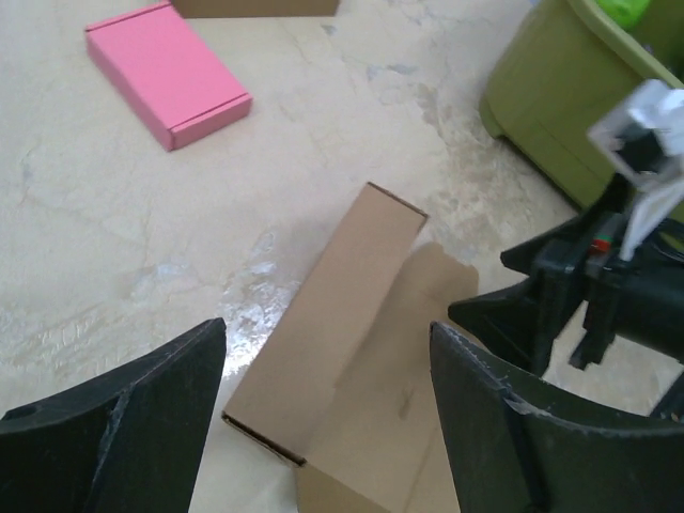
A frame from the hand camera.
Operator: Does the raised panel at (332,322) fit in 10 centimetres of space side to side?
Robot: yes
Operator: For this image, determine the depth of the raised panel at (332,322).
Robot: 25 centimetres
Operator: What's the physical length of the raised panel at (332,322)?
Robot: 18 centimetres
